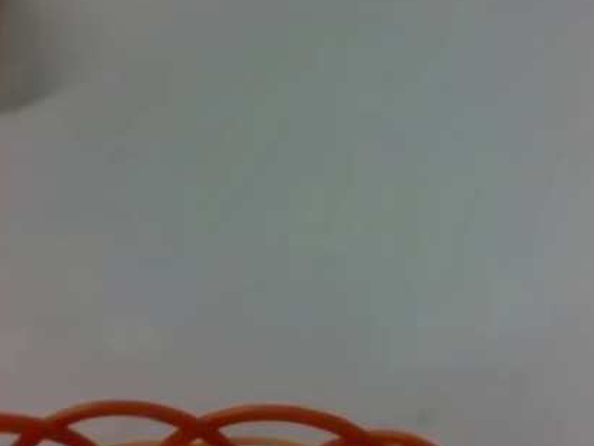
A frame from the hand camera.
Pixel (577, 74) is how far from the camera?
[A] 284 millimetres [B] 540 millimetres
[A] 284 millimetres
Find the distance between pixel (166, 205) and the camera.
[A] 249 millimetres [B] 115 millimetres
[A] 249 millimetres
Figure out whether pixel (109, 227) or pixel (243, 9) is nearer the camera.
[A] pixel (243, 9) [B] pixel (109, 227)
[B] pixel (109, 227)
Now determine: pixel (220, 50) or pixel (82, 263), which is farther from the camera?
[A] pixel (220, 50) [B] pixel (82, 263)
[A] pixel (220, 50)
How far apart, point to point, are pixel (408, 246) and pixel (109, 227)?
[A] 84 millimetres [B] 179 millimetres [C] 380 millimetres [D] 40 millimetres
[A] 84 millimetres
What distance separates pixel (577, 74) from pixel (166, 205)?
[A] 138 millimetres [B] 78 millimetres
[A] 138 millimetres
